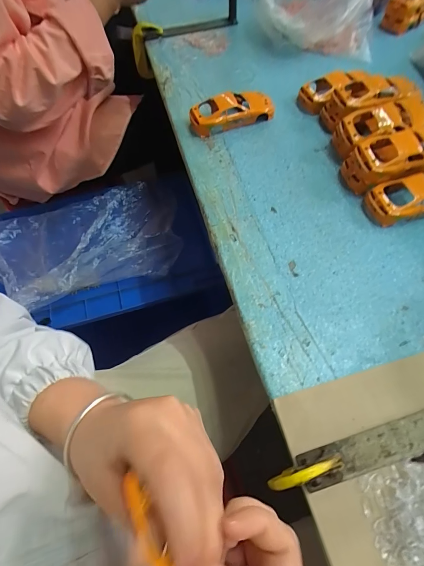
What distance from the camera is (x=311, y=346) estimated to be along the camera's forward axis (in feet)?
1.04

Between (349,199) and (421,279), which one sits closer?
(421,279)

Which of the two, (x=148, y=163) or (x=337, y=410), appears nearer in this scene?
(x=337, y=410)

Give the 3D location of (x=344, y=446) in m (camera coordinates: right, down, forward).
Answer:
(0.117, 0.144, 0.273)

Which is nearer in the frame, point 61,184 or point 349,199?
point 349,199

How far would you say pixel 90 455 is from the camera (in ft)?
0.63

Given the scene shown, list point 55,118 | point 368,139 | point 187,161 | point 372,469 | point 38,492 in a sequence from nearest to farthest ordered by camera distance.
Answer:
1. point 38,492
2. point 372,469
3. point 368,139
4. point 187,161
5. point 55,118

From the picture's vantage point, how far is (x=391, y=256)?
0.37 meters

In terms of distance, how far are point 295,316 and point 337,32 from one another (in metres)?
0.55

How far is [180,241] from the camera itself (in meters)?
0.62

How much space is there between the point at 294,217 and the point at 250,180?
8.3 cm

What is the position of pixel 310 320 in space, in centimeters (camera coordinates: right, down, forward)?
(10.5, 4.0, 32.9)

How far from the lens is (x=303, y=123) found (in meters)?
0.48

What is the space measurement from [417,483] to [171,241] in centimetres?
50.1

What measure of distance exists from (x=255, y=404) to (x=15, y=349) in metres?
0.35

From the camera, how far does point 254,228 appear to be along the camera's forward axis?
38.5 centimetres

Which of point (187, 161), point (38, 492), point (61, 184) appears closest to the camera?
point (38, 492)

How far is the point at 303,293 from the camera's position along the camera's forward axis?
0.34 meters

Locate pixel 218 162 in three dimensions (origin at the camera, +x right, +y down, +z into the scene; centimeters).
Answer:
(0.9, -17.0, 43.7)

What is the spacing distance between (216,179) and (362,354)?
0.28 metres

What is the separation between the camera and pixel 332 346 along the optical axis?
0.32 meters

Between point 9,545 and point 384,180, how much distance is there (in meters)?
0.48

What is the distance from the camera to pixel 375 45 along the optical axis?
635mm
